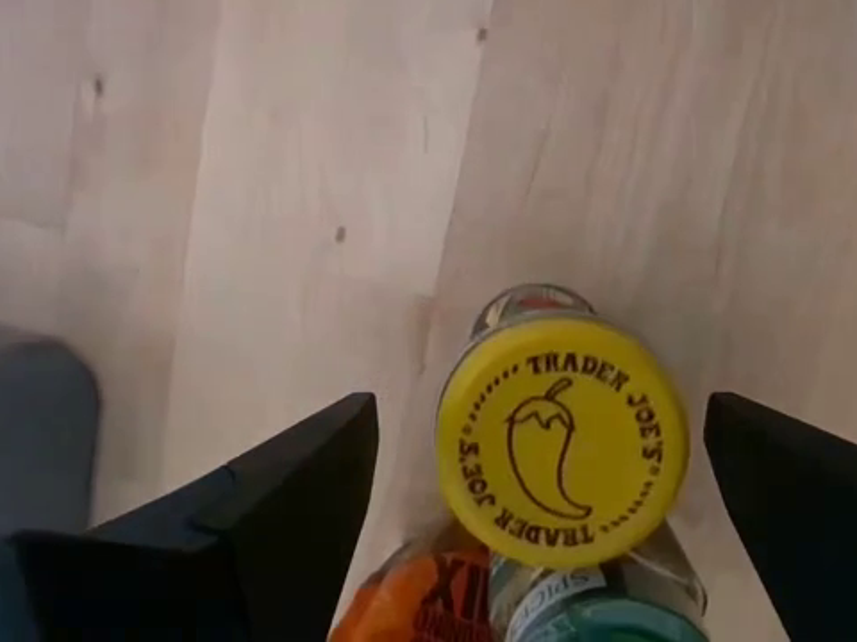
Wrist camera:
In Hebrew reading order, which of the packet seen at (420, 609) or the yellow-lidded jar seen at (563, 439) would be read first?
the yellow-lidded jar

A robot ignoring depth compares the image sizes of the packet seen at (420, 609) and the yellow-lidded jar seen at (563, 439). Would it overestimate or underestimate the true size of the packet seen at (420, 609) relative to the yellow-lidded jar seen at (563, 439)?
underestimate

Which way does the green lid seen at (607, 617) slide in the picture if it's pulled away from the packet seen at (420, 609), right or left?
right

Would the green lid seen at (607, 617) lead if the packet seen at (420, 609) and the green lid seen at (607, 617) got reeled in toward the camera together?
yes

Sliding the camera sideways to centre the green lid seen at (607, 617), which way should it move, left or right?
right

